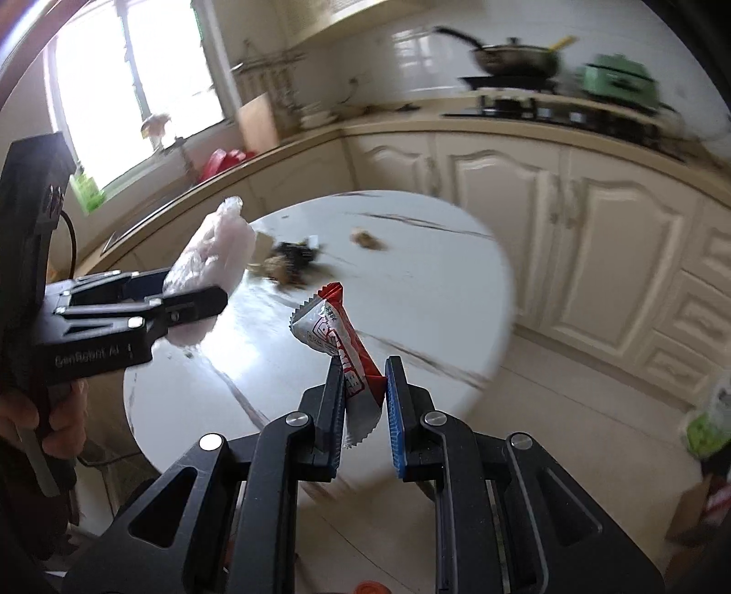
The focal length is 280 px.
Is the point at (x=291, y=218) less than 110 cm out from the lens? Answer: Yes
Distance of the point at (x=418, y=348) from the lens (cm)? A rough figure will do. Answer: About 24 cm
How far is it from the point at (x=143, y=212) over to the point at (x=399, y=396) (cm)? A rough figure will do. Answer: About 153 cm
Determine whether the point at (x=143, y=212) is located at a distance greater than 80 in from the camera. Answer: No
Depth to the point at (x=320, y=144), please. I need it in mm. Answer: About 971 mm
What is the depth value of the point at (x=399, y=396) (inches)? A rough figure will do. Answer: About 4 in
